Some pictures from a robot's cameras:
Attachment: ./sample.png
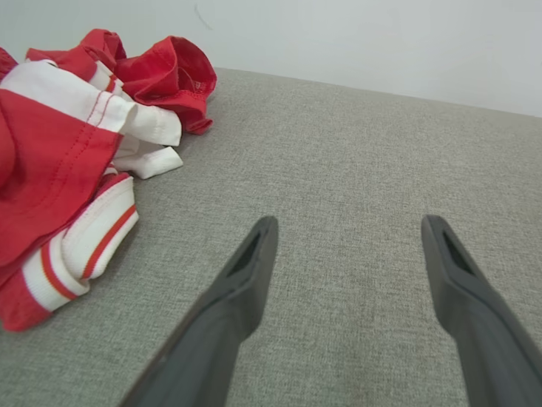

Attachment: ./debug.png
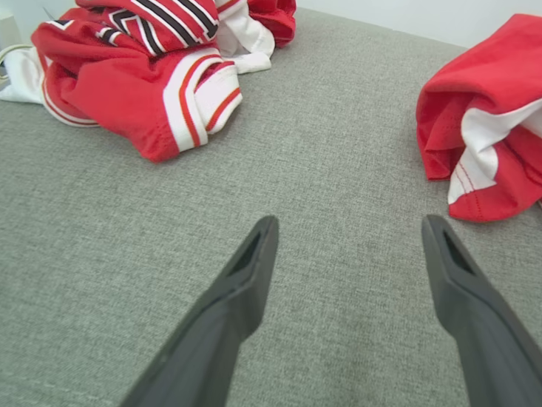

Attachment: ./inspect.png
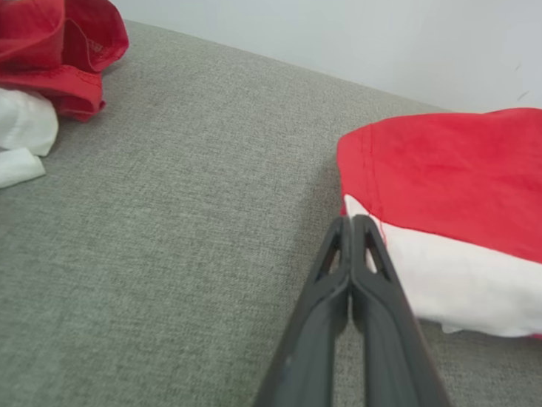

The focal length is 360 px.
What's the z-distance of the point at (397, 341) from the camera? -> approximately 5.9 cm
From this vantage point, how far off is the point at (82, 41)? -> approximately 22.9 cm
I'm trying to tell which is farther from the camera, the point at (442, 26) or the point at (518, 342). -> the point at (442, 26)
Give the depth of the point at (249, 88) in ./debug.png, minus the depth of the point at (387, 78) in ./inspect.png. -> -23.1 cm
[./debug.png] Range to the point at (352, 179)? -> approximately 19.8 cm
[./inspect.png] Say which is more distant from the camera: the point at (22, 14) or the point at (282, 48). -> the point at (282, 48)
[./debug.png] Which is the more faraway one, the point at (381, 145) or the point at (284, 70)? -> the point at (284, 70)
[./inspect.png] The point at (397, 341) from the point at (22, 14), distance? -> approximately 21.4 cm
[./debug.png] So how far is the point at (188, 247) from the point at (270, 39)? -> approximately 18.8 cm
